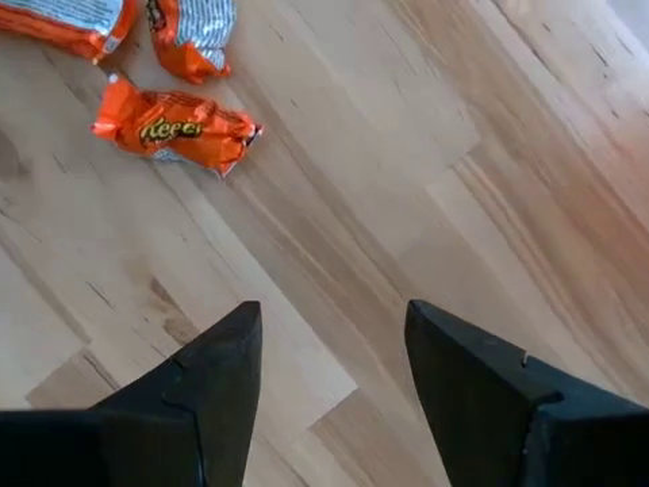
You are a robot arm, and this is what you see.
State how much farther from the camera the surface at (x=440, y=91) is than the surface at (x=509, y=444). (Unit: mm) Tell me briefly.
Just about 160 mm.
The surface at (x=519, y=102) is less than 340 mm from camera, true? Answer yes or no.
yes
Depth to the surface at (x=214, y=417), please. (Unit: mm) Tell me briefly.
That's 65 mm.
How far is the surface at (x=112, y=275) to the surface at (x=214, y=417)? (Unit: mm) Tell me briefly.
171 mm
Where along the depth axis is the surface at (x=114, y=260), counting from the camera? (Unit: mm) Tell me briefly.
About 212 mm from the camera.
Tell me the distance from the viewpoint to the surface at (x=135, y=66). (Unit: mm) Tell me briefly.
Somewhere near 213 mm.
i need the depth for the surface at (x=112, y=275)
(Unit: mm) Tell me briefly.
It's about 211 mm away.
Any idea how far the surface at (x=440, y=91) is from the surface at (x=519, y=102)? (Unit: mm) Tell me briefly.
Roughly 41 mm in a straight line.
